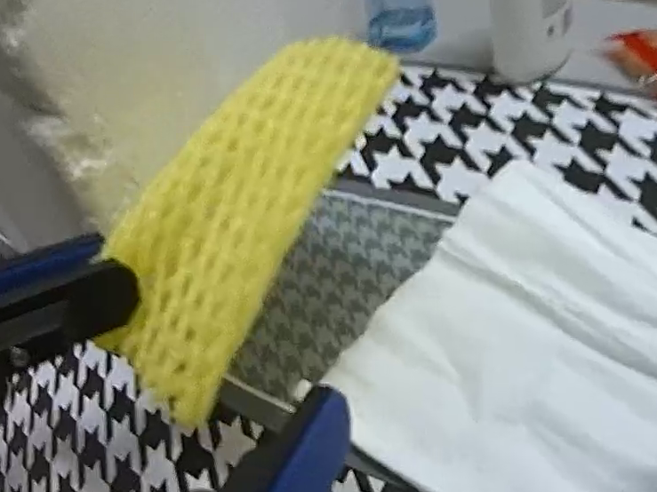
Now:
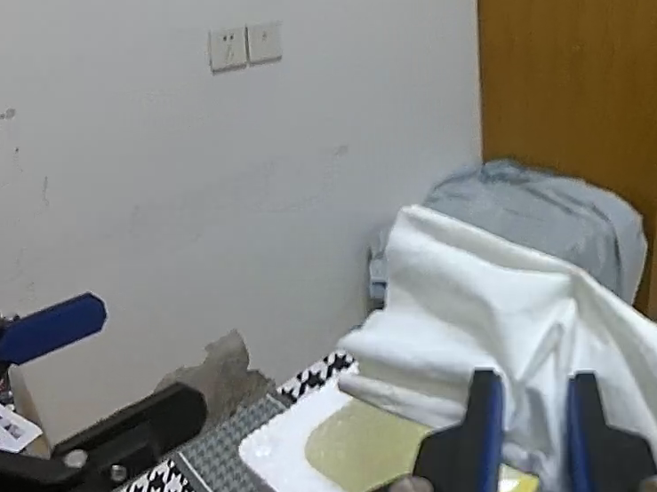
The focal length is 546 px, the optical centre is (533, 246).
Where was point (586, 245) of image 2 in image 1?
out of view
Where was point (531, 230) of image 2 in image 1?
out of view
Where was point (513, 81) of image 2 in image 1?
out of view
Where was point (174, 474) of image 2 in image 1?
out of view
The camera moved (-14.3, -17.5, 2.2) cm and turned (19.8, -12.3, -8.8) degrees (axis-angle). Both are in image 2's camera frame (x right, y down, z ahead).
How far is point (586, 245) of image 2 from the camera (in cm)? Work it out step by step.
In image 1: out of view, so can't triangulate
Estimated depth ≈ 129.4 cm
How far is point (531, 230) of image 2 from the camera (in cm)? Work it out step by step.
In image 1: out of view, so can't triangulate
Estimated depth ≈ 132.0 cm
